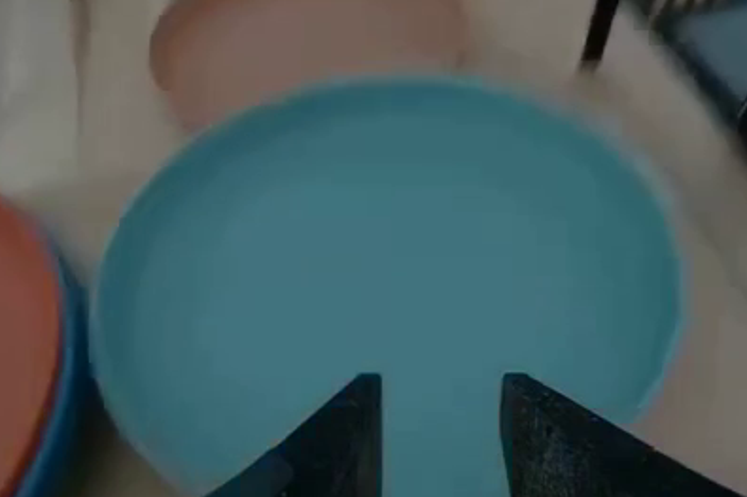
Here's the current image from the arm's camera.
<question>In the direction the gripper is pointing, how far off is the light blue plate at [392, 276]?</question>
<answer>Roughly 12.6 centimetres.</answer>
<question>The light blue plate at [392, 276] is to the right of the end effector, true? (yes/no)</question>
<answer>No.</answer>
